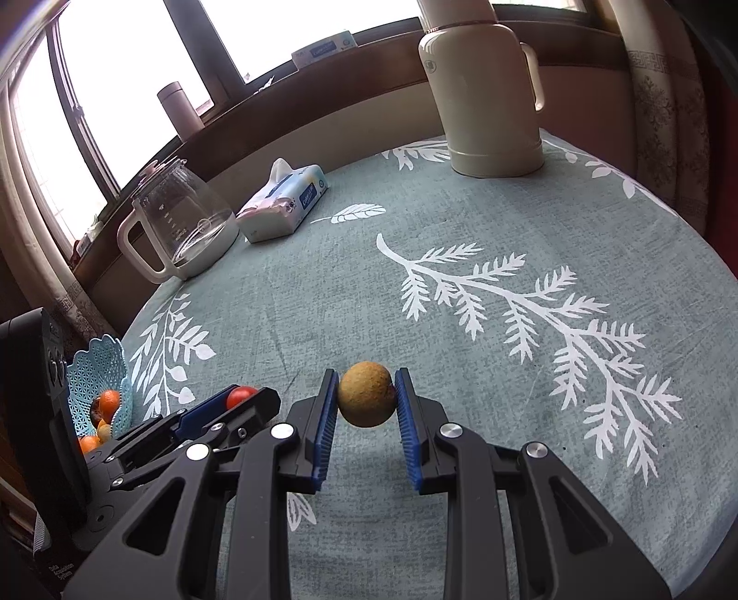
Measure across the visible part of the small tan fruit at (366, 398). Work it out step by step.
Actual span ≈ 2.8 cm
Opposite edges: (366, 361), (366, 427)
Span in the image = 427 - 361 = 66 px
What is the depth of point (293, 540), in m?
0.11
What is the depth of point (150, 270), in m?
0.37
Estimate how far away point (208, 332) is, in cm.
27.1
